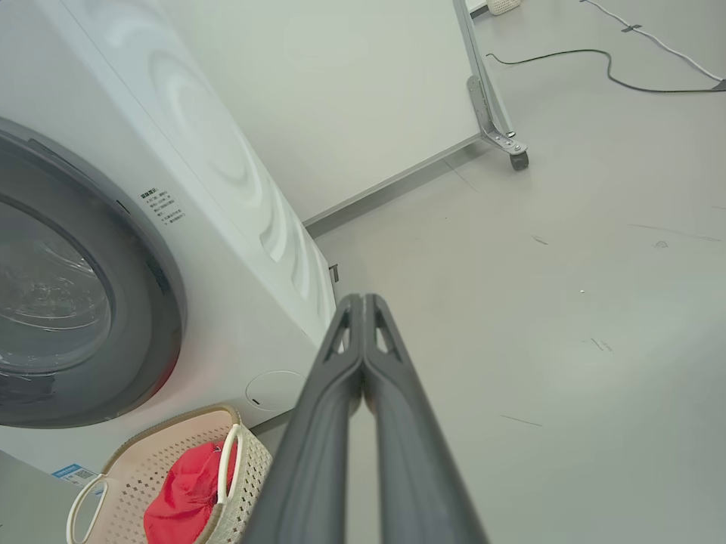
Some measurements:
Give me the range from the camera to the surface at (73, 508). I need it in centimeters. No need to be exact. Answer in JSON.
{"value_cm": 46}
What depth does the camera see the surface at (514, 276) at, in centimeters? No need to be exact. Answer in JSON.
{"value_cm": 62}
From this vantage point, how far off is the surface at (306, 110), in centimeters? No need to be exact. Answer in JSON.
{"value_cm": 85}
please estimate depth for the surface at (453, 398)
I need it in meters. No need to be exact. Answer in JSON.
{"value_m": 0.49}
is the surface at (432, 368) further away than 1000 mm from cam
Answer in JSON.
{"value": false}
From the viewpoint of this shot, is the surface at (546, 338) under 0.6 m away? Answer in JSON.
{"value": true}
